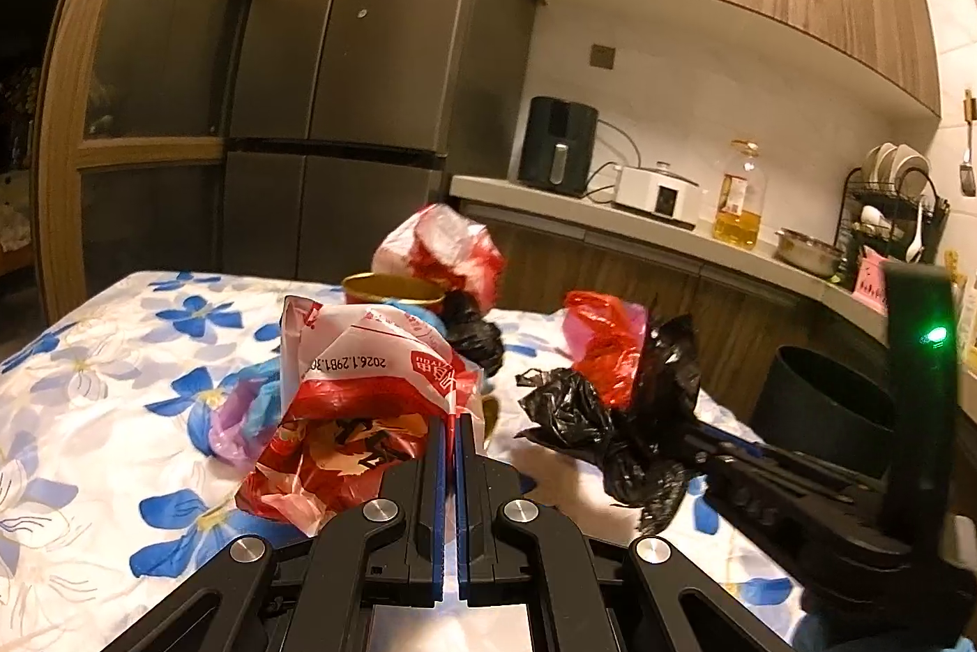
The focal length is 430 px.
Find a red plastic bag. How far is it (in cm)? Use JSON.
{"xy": [437, 246], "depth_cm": 33.0}
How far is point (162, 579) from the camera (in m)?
0.131
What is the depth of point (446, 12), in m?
0.757
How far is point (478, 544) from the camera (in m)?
0.074
